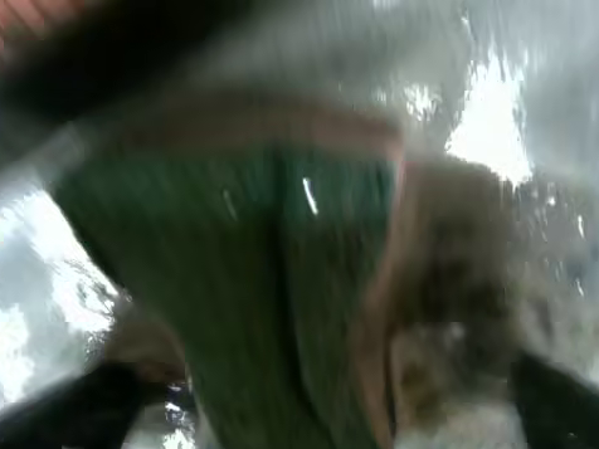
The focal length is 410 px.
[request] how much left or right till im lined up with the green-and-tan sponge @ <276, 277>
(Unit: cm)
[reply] That's 0.9 centimeters to the left.
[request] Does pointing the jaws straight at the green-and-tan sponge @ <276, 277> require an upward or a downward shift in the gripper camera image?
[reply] Move up in the image.
